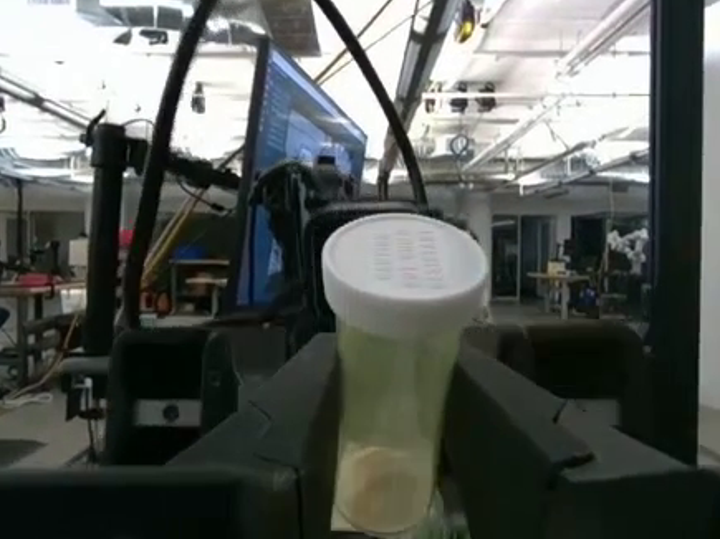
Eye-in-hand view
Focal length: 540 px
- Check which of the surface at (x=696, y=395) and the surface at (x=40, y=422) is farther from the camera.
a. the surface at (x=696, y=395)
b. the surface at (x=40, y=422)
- b. the surface at (x=40, y=422)
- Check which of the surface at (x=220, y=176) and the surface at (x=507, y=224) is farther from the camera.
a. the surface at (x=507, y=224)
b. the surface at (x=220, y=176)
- a. the surface at (x=507, y=224)
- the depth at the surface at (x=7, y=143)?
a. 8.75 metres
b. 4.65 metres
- b. 4.65 metres
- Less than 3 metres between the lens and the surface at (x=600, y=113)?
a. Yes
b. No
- b. No
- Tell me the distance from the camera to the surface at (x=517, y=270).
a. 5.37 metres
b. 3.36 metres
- a. 5.37 metres
